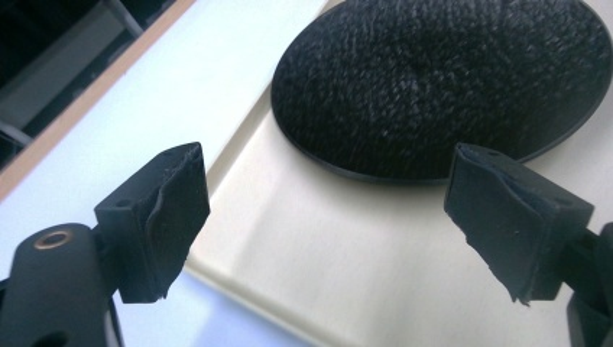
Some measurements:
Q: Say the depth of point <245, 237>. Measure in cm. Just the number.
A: 20.3
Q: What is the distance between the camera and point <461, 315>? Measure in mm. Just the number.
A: 145
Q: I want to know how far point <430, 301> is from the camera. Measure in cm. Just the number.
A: 15.3
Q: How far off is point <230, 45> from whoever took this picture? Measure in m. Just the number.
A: 0.364
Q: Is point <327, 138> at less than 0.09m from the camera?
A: no
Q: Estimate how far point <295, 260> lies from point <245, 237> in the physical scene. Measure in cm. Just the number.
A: 4.0
